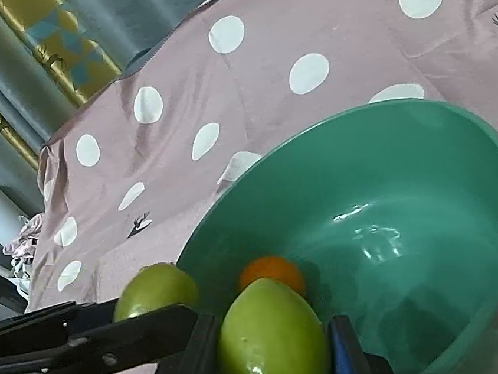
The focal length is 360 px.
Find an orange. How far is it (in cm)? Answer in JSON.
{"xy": [277, 267], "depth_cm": 23.4}
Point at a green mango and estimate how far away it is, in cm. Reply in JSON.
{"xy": [274, 369], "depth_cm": 9.4}
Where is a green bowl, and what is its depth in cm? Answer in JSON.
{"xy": [395, 204], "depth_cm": 24.3}
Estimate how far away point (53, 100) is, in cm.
99.4
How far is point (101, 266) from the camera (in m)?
0.46
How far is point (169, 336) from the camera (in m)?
0.13
